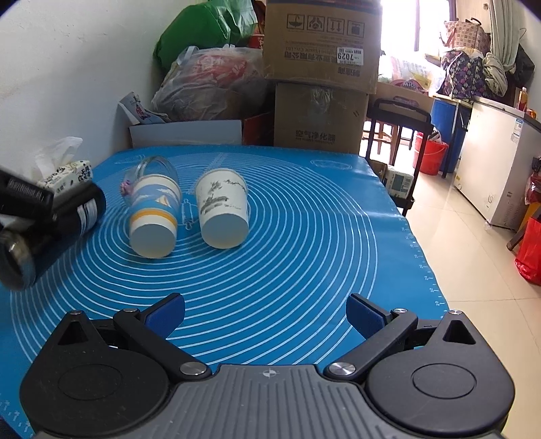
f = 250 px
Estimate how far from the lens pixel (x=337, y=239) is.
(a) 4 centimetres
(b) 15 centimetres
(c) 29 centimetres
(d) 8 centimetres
(c)
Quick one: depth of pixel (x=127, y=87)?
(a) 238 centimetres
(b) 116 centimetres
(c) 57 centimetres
(c)
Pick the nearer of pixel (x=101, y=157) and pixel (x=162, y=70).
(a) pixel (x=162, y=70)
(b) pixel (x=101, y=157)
(b)
